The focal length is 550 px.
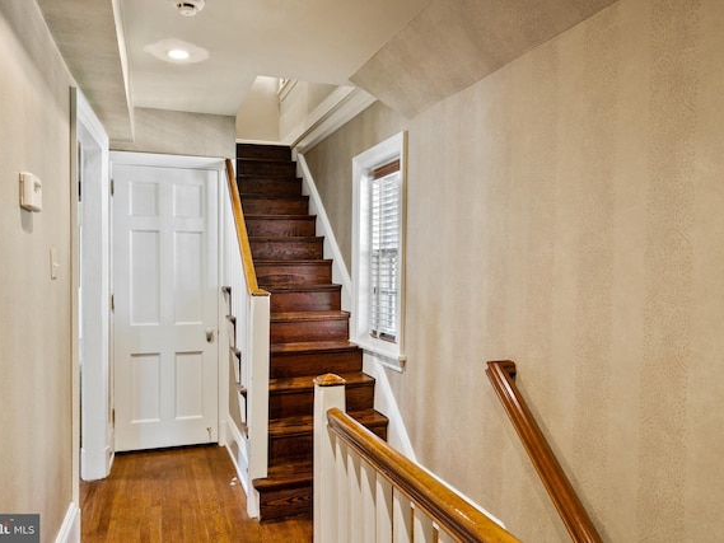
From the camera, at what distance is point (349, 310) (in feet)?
13.1

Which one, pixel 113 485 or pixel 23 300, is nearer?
pixel 23 300

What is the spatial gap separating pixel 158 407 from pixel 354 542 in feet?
9.62

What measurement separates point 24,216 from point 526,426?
5.94 feet

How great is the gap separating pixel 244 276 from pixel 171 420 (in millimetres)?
1647

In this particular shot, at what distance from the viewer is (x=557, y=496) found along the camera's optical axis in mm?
1798

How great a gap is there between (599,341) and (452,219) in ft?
3.47

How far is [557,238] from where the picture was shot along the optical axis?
6.39ft

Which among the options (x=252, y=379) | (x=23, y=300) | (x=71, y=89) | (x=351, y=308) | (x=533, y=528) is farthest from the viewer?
(x=351, y=308)

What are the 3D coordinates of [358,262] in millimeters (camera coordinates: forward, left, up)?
(3740, 26, 61)

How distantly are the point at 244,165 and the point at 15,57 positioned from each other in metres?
3.34

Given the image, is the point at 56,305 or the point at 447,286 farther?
the point at 447,286

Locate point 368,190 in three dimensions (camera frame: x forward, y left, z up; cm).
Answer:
(375, -4, 56)

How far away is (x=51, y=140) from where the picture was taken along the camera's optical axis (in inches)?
81.0

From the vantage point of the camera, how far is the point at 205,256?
4.21 meters

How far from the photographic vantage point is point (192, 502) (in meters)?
3.22

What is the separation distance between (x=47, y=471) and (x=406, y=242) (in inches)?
79.3

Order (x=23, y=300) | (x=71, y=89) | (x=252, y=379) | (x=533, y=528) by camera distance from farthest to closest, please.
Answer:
(x=252, y=379), (x=71, y=89), (x=533, y=528), (x=23, y=300)

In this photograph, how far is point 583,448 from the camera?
71.5 inches

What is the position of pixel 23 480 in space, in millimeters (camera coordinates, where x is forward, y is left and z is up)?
(1661, 1033, -637)

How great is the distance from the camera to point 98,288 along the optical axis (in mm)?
3519

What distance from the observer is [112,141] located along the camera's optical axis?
3.68 m

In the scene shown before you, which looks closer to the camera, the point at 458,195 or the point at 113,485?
the point at 458,195
